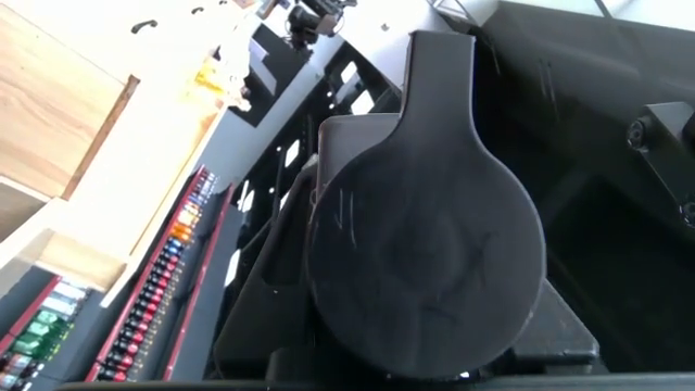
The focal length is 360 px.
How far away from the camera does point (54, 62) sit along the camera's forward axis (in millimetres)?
530

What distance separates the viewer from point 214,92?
1397 mm

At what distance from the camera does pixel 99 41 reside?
525 mm

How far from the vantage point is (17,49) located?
51.6 centimetres

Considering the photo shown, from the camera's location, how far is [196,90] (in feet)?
4.505

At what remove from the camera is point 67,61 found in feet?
1.744

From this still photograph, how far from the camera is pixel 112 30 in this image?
521 mm

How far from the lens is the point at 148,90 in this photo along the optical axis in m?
0.574
